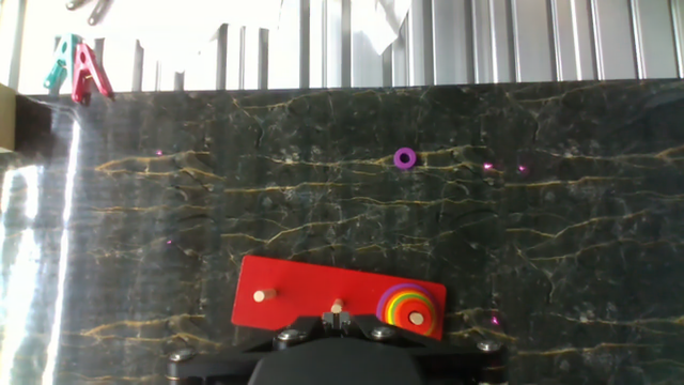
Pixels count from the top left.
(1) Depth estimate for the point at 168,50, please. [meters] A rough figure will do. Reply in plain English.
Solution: I'd estimate 0.46 m.
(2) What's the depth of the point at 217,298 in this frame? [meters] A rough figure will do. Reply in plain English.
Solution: Around 0.42 m.
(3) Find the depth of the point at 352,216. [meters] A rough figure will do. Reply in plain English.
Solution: That's 0.44 m.
